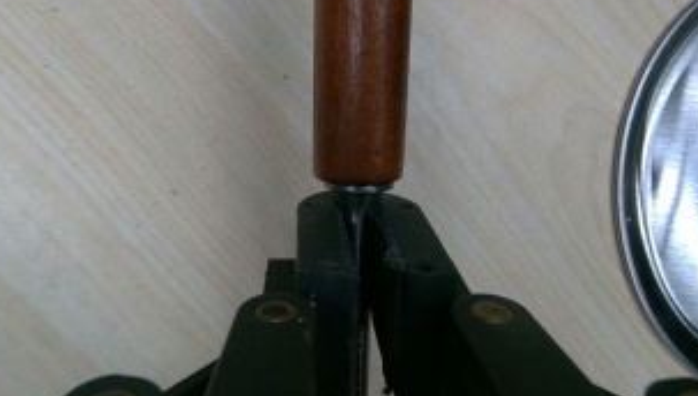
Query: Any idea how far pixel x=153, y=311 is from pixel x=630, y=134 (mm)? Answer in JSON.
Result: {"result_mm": 149}
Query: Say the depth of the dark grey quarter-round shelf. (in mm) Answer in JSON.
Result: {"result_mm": null}
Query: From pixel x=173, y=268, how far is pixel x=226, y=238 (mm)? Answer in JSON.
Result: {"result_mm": 16}
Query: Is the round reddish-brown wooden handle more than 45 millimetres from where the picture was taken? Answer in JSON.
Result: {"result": true}
